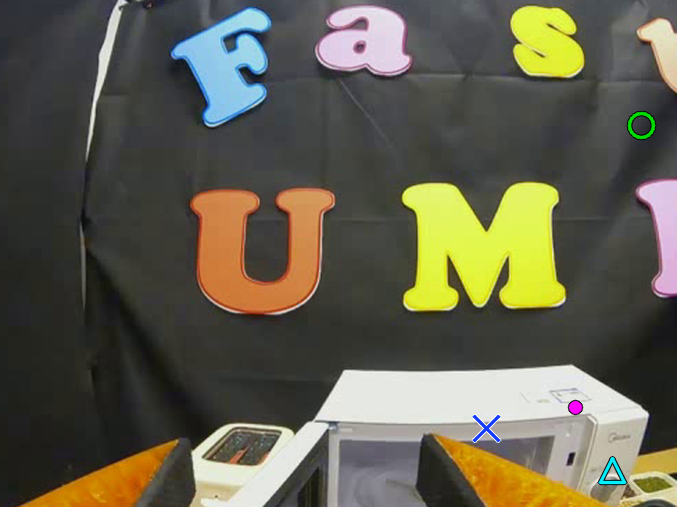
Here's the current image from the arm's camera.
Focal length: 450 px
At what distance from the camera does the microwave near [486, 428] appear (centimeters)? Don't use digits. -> Forty-three centimetres.
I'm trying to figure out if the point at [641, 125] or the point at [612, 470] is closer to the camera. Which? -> The point at [612, 470].
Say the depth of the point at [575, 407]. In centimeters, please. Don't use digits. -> Forty-four centimetres.
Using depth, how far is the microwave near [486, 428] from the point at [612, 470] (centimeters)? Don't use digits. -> Nineteen centimetres.
